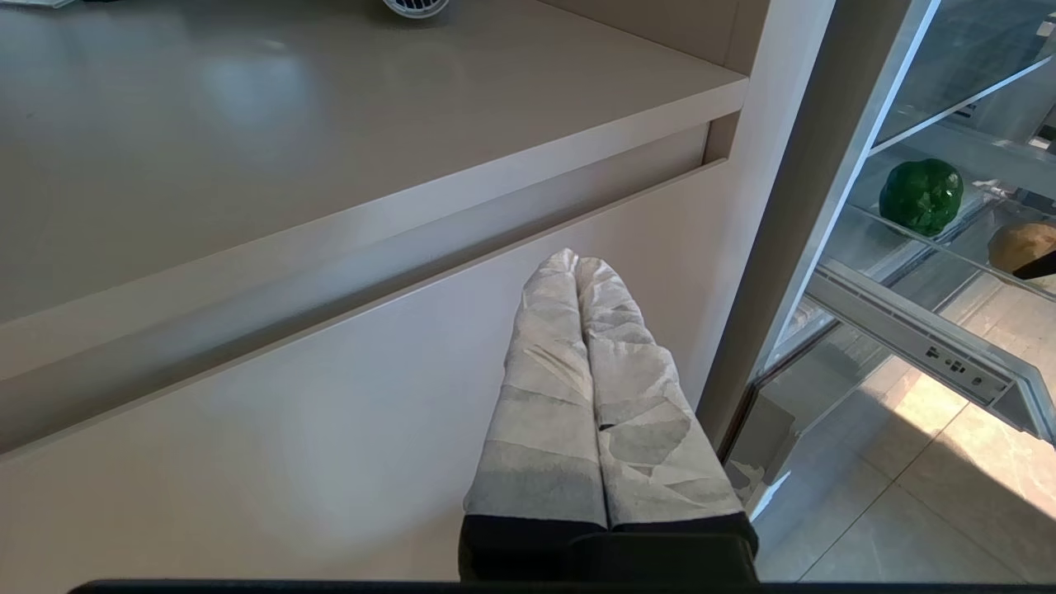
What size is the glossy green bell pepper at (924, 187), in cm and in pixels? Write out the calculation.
True span ~ 8.1 cm
Opposite edges: (907, 227), (937, 159)
Span in pixels = sqrt((937 - 907)**2 + (227 - 159)**2) = 74 px
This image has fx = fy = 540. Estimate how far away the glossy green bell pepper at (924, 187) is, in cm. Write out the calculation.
Distance = focal length * true span / span in pixels = 540 * 8.1 / 74 = 59.1 cm
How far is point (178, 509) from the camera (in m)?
0.241
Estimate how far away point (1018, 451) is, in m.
1.514
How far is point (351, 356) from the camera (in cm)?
25.0
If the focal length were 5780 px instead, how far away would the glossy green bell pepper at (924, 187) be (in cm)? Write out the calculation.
Distance = focal length * true span / span in pixels = 5780 * 8.1 / 74 = 632.7 cm
